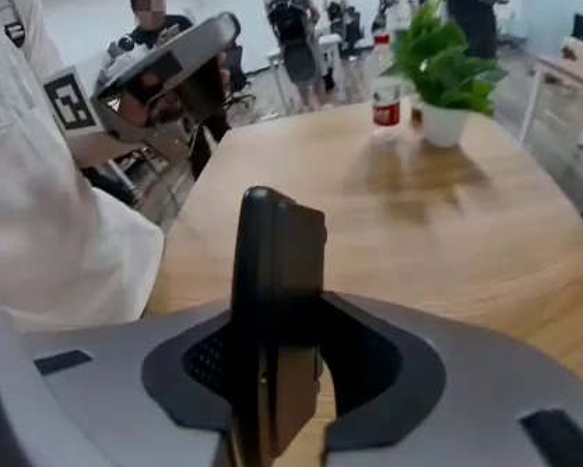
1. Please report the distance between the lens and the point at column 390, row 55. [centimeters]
28.0cm.
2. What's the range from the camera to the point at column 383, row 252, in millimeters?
279mm.
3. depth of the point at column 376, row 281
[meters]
0.261m.
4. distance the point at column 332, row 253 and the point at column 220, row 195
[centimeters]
29.9cm.
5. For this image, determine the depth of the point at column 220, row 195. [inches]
18.4in.
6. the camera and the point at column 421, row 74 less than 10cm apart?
No.
